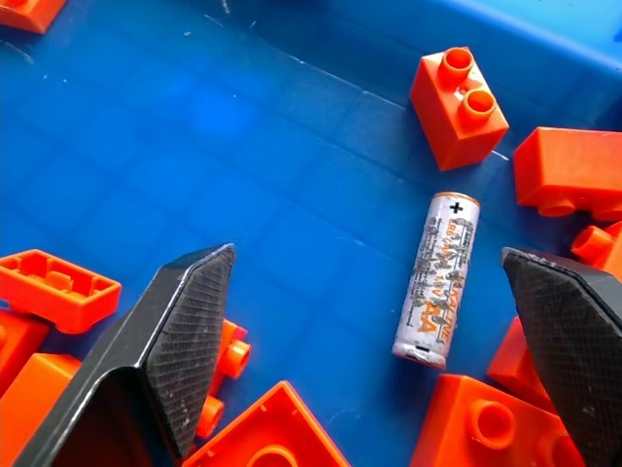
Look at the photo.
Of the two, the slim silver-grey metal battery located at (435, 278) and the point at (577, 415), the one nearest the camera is the point at (577, 415).
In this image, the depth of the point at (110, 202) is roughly 143 millimetres.
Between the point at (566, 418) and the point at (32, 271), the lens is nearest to the point at (566, 418).
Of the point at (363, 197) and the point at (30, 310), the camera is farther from the point at (363, 197).
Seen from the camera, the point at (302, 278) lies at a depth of 131 millimetres.
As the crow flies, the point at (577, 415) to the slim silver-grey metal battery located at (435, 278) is 49 millimetres.
